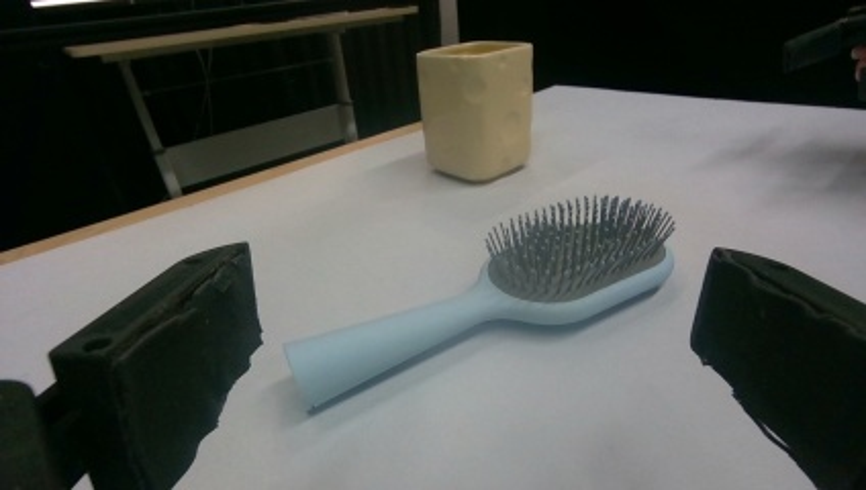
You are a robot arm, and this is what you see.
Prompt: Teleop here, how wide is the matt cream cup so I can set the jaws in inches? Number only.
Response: 4

